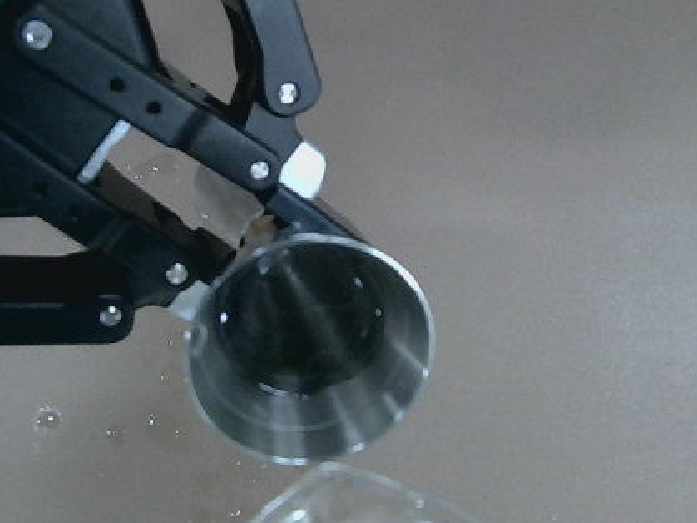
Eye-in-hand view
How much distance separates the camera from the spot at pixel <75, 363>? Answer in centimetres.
37.7 cm

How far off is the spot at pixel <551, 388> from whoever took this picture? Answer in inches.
15.4 in

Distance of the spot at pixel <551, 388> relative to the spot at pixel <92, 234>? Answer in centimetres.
27.8 cm

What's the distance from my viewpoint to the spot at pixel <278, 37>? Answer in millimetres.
170 mm

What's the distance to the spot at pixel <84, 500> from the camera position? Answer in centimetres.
39.2 cm

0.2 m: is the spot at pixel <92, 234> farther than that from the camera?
no

